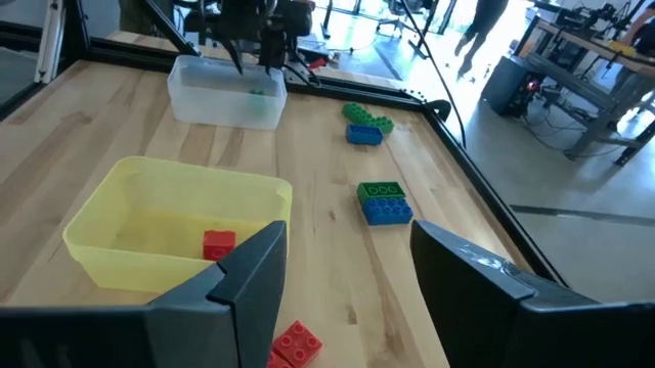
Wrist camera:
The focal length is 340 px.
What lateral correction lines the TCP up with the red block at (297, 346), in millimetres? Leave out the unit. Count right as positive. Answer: -35
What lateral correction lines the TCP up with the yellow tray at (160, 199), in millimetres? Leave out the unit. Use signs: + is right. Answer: -201
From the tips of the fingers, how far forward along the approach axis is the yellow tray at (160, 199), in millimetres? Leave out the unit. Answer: 256
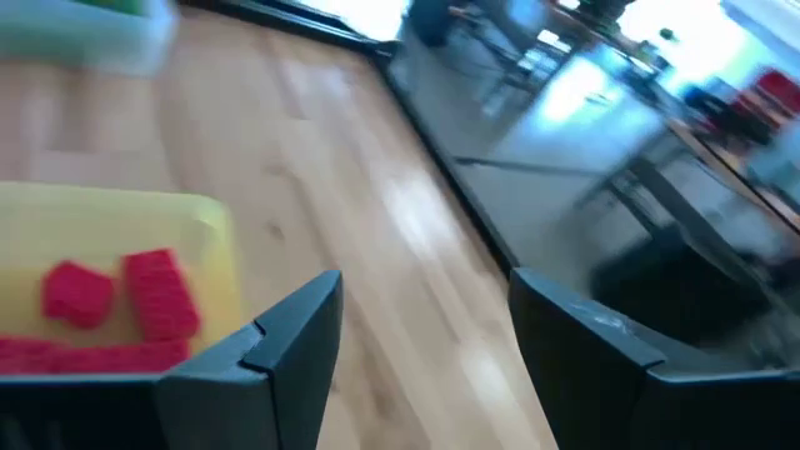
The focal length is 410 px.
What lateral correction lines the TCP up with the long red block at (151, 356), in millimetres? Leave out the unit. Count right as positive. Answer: -156
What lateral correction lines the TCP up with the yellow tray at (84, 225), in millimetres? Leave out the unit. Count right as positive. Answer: -205
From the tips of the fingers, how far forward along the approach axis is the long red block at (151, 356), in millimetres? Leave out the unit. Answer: 100
